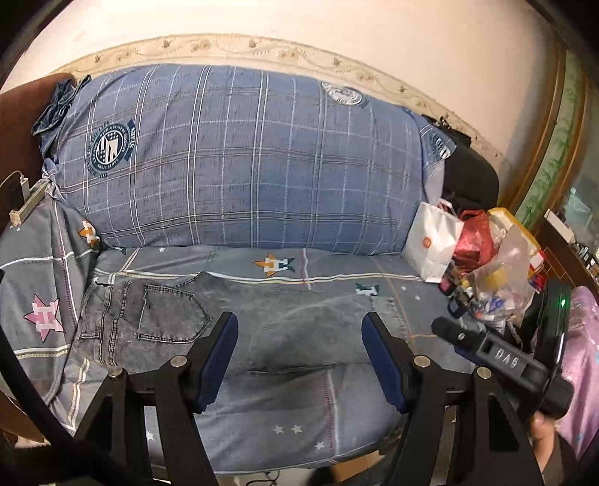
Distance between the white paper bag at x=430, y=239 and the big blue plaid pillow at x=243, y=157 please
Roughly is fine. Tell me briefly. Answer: Looks like 58cm.
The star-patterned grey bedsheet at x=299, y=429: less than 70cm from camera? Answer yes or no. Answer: yes
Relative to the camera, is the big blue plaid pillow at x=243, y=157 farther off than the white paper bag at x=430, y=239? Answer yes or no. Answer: no
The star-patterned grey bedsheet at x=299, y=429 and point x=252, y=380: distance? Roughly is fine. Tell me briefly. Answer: Just about 12cm.
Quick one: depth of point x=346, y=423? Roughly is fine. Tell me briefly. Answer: The depth is 32cm.
